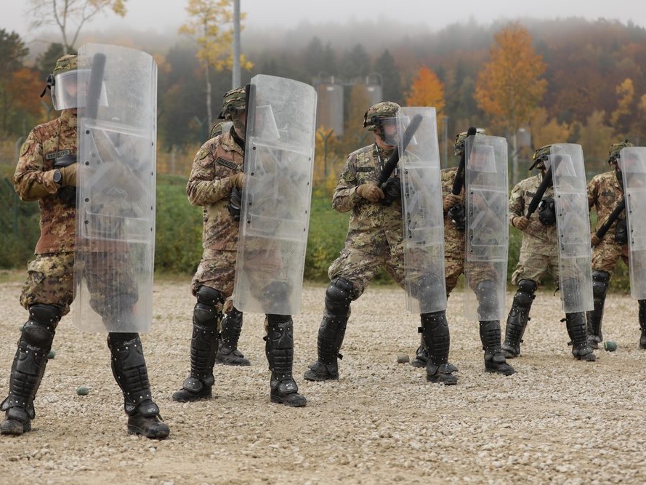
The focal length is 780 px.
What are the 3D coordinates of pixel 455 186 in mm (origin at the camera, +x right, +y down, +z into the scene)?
(1095, -461, 6380)

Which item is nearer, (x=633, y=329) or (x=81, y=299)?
(x=81, y=299)

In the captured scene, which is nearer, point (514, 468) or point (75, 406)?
point (514, 468)

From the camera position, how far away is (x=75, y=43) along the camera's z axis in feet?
96.5

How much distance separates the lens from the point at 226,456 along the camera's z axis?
391cm

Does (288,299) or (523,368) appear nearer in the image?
(288,299)

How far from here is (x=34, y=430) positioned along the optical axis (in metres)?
4.36

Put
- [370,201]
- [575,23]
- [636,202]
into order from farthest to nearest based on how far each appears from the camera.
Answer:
[575,23], [636,202], [370,201]

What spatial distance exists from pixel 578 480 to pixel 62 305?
275 centimetres

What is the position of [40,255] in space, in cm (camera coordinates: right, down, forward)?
(-151, 7, 418)

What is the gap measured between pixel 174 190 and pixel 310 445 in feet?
42.9

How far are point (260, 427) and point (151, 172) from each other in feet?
5.17

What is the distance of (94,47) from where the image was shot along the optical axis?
13.1ft

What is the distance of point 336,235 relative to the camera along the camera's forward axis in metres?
14.0

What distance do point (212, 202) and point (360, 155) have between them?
1371 millimetres

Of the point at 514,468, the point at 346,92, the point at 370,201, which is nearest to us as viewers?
the point at 514,468

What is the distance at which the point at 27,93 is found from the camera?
30910 mm

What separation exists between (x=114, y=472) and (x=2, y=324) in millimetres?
6073

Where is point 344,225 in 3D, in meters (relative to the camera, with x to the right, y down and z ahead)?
(0.38, -0.30, 14.10)

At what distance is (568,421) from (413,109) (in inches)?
96.5

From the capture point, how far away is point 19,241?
15.0 m

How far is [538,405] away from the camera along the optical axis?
5.07 meters

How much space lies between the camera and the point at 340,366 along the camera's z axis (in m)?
6.70
